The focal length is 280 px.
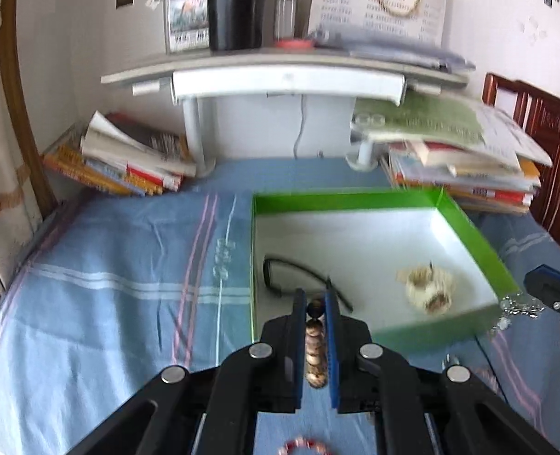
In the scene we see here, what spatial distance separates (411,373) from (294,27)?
0.445m

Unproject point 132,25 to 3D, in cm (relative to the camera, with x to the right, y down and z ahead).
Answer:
(-31.4, -40.0, 40.4)

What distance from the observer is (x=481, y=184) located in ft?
1.252

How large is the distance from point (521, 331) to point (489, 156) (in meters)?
0.242

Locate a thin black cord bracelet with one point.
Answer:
[299,273]

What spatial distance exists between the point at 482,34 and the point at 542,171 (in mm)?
508

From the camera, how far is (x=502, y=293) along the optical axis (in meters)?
0.242

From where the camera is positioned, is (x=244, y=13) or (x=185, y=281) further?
(x=185, y=281)

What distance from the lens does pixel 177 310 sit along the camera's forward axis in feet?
1.007

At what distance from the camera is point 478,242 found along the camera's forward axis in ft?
0.950

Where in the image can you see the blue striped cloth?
(97, 254)

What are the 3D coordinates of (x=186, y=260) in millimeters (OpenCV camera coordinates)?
(-127, 44, 368)

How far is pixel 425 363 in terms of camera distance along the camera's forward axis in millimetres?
243

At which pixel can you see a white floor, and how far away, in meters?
[382, 248], 0.375 meters

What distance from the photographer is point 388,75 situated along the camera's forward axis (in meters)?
0.252

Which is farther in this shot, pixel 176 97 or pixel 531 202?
pixel 531 202

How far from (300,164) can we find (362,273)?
322 mm

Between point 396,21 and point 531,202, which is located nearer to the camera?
point 396,21

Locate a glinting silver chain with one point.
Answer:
(516, 308)

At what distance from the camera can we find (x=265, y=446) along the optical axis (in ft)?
0.631

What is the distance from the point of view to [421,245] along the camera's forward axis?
37.8cm

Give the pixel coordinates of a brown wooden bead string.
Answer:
(315, 360)
